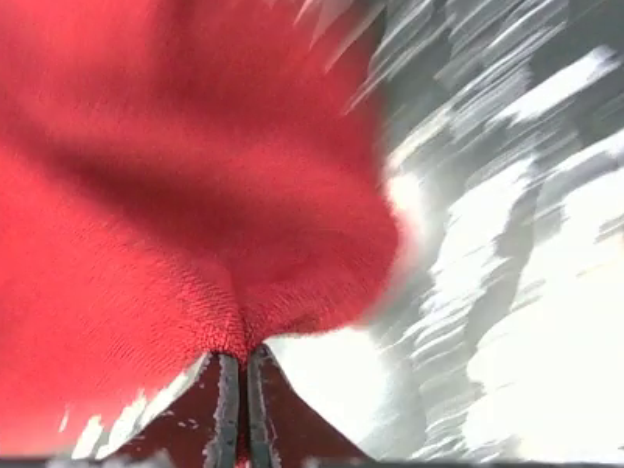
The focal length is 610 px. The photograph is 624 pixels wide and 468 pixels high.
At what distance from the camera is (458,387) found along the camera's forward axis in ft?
0.92

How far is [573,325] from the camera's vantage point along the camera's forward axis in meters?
0.27

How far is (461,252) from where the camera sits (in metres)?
0.27

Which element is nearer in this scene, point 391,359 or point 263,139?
point 263,139

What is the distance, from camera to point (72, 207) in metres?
0.25

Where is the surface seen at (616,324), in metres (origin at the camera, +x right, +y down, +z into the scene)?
(0.131, 0.039, 0.273)

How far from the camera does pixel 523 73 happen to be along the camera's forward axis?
0.26 m

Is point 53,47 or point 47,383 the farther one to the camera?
point 47,383

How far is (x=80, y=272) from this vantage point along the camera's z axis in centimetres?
25.6

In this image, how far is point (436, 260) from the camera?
0.27 metres

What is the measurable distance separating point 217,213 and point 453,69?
114mm

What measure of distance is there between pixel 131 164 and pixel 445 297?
0.483 ft

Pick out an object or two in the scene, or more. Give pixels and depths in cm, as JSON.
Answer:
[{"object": "red fabric", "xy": [25, 162], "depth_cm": 25.4}]

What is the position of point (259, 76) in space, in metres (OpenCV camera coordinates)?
(-0.022, -0.064, 0.254)

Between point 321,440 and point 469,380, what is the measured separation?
0.21 meters

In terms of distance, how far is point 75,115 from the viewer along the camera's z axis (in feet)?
0.82

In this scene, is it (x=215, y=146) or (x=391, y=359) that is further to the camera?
(x=391, y=359)

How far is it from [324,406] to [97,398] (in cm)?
10.7
